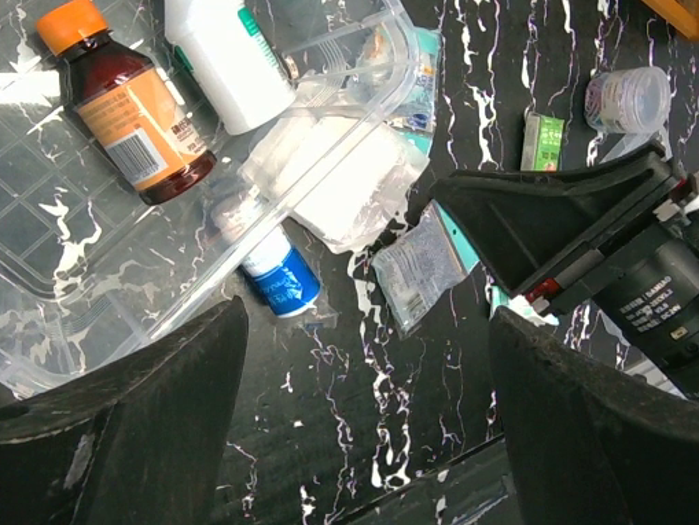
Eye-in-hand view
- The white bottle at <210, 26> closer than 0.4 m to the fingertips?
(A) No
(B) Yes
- (B) Yes
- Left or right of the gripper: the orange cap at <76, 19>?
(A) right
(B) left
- (B) left
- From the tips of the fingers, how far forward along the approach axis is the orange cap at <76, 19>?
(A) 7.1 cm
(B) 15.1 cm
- (B) 15.1 cm
